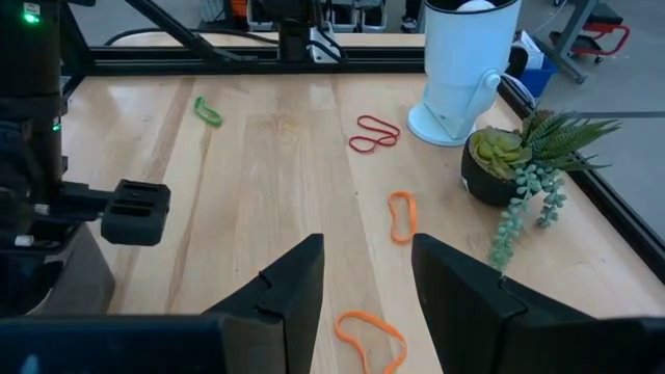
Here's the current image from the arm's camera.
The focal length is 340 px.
the depth at the point at column 228, row 204? A rough figure will do.
Looks like 39 centimetres.

In terms of distance from the camera, does the point at column 442, row 36 exceed the point at column 117, row 89? (Y/N)
N

Distance of the point at column 642, row 159 from the lens? A rough figure will do.
The depth is 186 centimetres.

Which of the point at column 104, row 69 and the point at column 640, row 107 is the camera farther from?
Farther: the point at column 640, row 107

From the camera, how far is the point at column 546, row 91? A rough figure will do.
Around 234 centimetres.

Now find how far the point at column 642, row 159 is from the point at column 228, row 204. A rough figure will do.
About 237 centimetres, straight-line.

